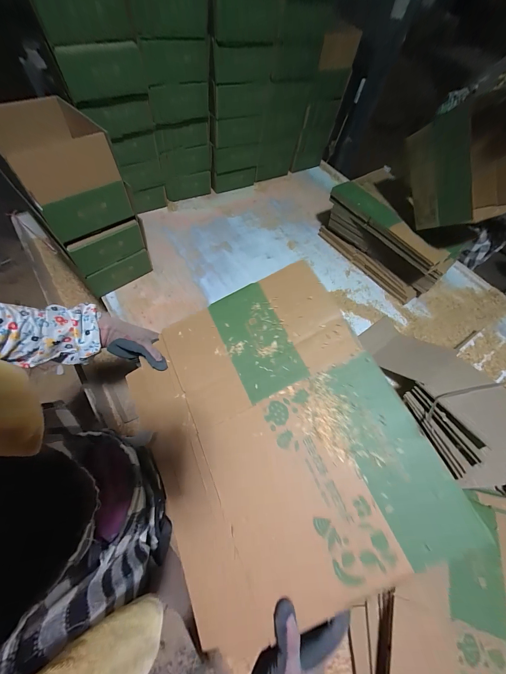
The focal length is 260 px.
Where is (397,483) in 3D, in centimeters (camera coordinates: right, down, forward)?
(17.6, 17.8, 31.2)

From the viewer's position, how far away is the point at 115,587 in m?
0.26

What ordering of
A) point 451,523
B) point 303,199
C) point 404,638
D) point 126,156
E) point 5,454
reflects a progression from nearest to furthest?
point 5,454
point 451,523
point 404,638
point 126,156
point 303,199

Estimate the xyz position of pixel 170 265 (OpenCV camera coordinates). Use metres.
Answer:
(-0.271, -0.236, 0.845)

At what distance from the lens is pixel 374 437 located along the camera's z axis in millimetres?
332

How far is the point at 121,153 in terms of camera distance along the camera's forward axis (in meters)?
0.77

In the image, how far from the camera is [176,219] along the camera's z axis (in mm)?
963

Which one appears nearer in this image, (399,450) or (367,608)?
(399,450)

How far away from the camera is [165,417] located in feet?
1.39

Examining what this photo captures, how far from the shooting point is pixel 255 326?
409mm

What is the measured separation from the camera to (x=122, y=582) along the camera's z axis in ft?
0.90

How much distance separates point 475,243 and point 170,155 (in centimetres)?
108.7

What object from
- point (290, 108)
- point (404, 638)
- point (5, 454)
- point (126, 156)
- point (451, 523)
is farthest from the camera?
point (290, 108)

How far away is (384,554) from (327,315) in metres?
0.30

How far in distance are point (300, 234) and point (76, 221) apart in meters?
0.71

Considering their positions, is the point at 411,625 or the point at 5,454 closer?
the point at 5,454

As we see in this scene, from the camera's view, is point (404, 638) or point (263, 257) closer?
point (404, 638)

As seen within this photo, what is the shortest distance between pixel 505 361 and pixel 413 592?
646 mm

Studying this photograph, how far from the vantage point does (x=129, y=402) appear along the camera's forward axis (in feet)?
2.38

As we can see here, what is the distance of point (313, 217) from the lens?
101.8 cm

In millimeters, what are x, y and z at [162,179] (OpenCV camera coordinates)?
(-318, -552, 896)

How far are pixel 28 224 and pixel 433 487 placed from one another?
4.374 feet

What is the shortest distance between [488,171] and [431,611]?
951 mm
